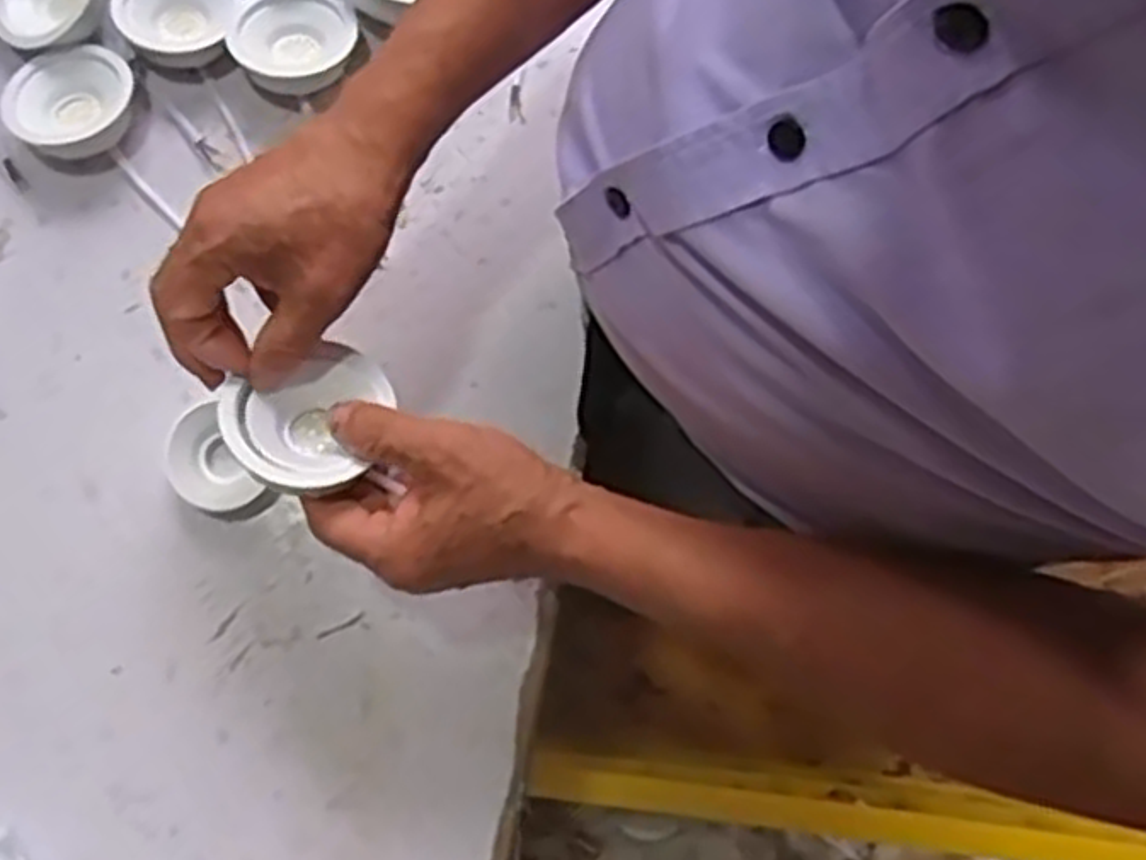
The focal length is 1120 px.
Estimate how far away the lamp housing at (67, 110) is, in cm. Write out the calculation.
Edge pixels: (0, 103), (132, 103)
True size ~ 7.5 cm
Size in the image = 132 - 0 = 132 px
Distance from the camera = focal length * true size / size in the image = 1120 * 7.5 / 132 = 63.6 cm
